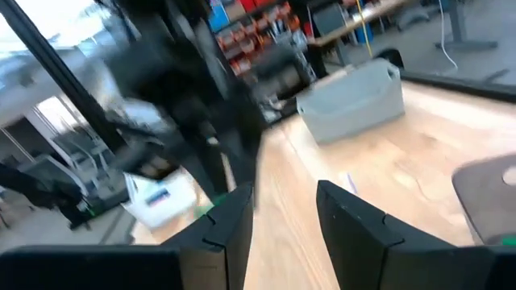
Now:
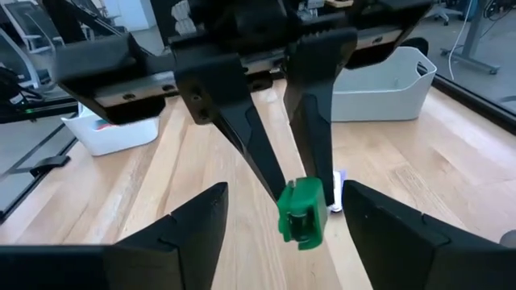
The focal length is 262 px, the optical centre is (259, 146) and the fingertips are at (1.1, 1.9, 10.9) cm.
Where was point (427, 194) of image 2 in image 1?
[425, 171]
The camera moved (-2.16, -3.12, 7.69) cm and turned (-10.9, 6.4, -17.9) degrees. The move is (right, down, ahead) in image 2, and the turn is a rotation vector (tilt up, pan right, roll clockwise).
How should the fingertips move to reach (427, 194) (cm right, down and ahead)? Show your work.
Match in image 1: (425, 171)
Lens distortion: small
With the camera's turn undone = (425, 171) rotated by (10.9, -6.4, 17.9) degrees = (378, 164)
Parallax in x = 378 - 427 = -49 px
Pixels from centre = 378 - 259 = 119 px
Depth = (focal length * move right - pixels from centre * move ahead) / parallax = (262 * (-2.16) - 119 * 7.69) / (-49) = (-565.92 - 915.11) / (-49) = -1481.03 / (-49) = 30.2 cm
Right of the camera ~ 19.6 cm
Down from the camera ~ 5.6 cm
From the fingertips = (right, down, depth) - fingertips = (19.6, 5.6, 30.2) - (1.1, 1.9, 10.9) = (18.5, 3.7, 19.3) cm
Between the fingers? no
